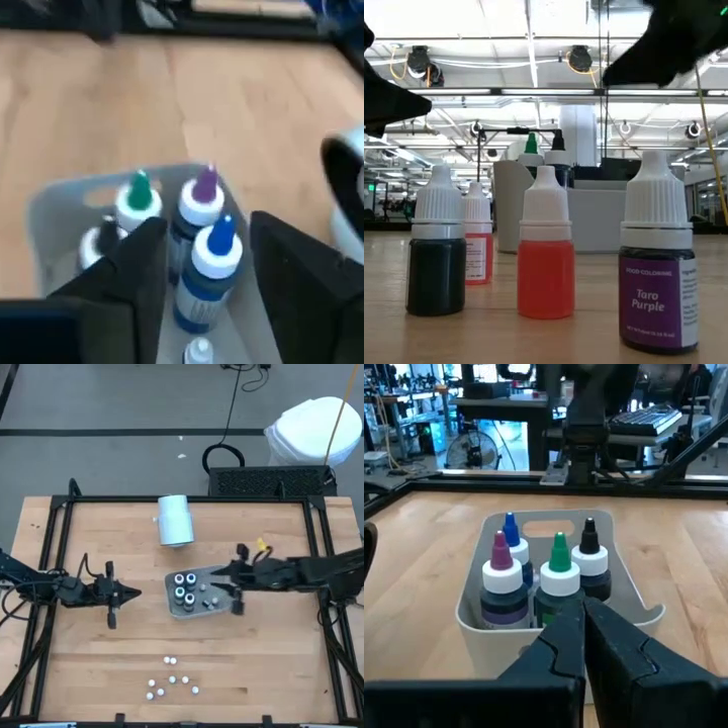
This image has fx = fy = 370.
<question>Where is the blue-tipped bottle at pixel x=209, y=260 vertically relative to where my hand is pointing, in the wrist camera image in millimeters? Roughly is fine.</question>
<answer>64 millimetres down</answer>
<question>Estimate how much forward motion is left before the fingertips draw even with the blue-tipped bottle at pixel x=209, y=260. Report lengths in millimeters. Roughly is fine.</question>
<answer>Around 72 millimetres</answer>
